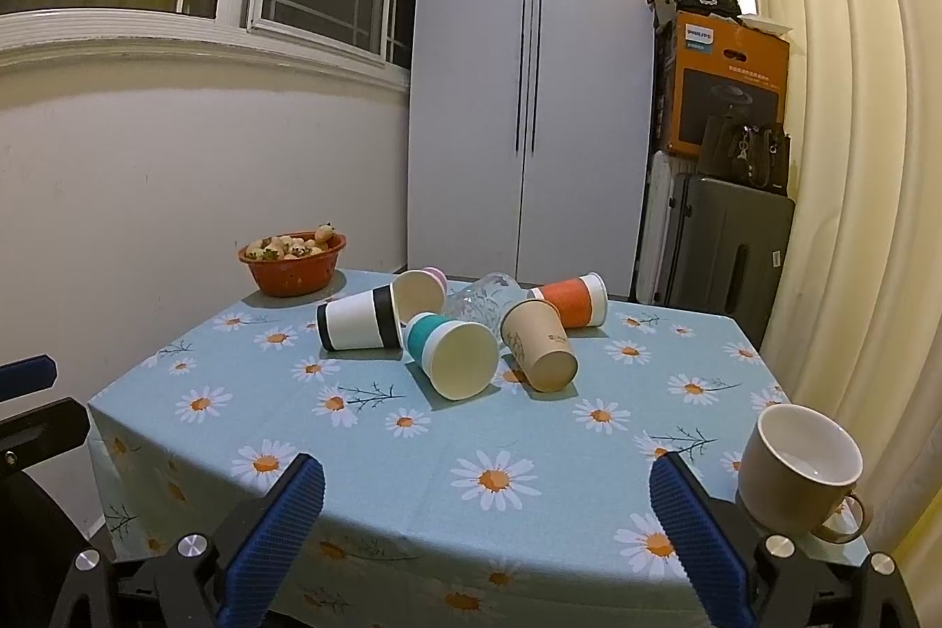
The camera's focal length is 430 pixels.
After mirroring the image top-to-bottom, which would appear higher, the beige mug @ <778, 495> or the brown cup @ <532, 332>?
the beige mug

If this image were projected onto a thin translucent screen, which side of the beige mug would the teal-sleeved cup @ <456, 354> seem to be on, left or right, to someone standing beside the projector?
left

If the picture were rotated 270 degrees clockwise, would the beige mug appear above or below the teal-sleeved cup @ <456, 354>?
above

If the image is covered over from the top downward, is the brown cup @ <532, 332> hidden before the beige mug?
yes

